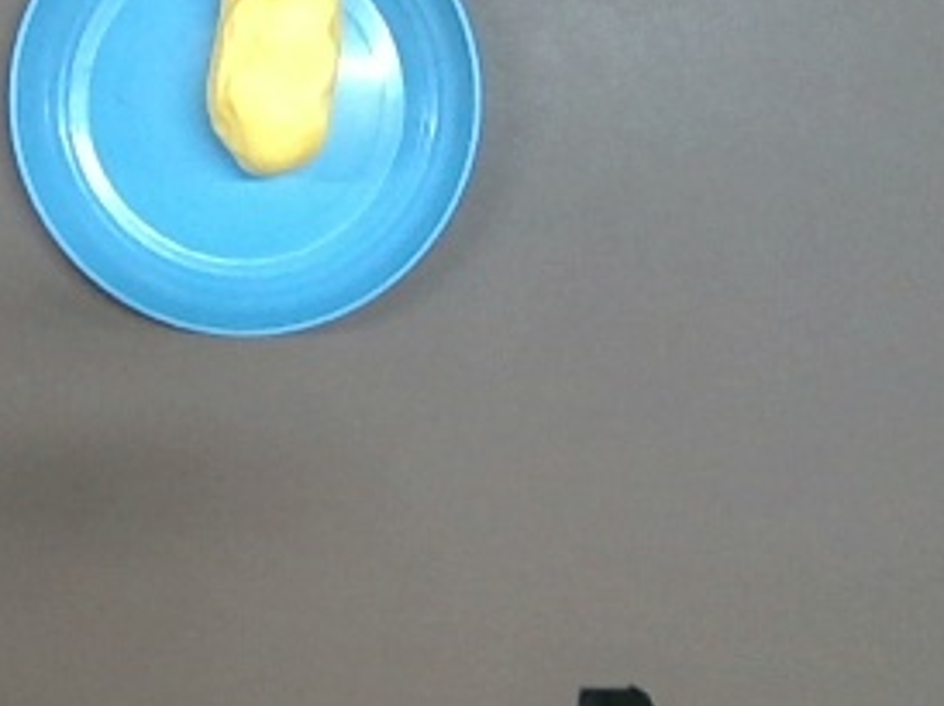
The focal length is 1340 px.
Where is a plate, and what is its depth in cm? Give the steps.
Position in the image: (201, 242)
Endpoints: (12, 99), (480, 99)
Size in pixels = 480 - 12 = 468 px
True size ≈ 19.9 cm
Depth = focal length · true size / size in pixels = 1340 · 19.9 / 468 = 57.0 cm
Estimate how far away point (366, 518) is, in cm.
59.8
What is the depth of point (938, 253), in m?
0.586
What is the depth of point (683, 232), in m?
0.587
